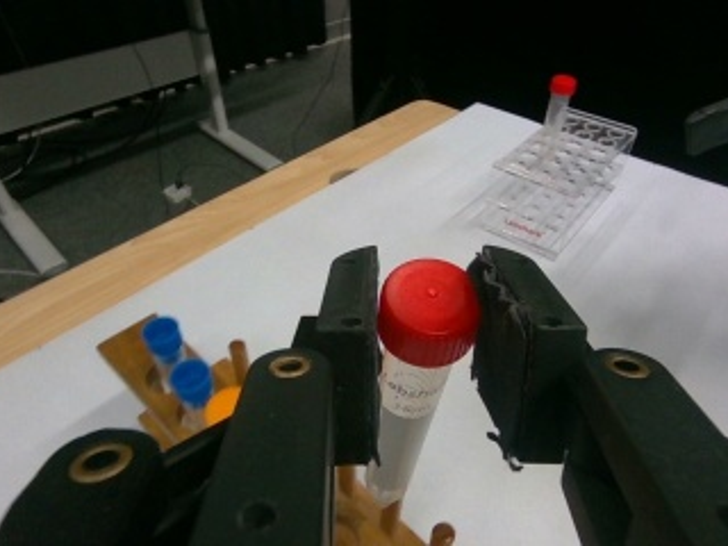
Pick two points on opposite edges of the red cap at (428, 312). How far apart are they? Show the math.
True span ~ 2.0 cm
Edges: (428, 260), (428, 365)
Apparent span = 365 - 260 = 105 px
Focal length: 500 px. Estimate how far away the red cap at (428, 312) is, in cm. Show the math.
Distance from the camera = focal length * true span / apparent span = 500 * 2.0 / 105 = 9.5 cm
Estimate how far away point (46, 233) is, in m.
1.457
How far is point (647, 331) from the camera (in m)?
0.393
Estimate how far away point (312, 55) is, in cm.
258.1
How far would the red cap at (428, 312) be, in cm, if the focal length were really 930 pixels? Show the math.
Distance from the camera = focal length * true span / apparent span = 930 * 2.0 / 105 = 17.7 cm
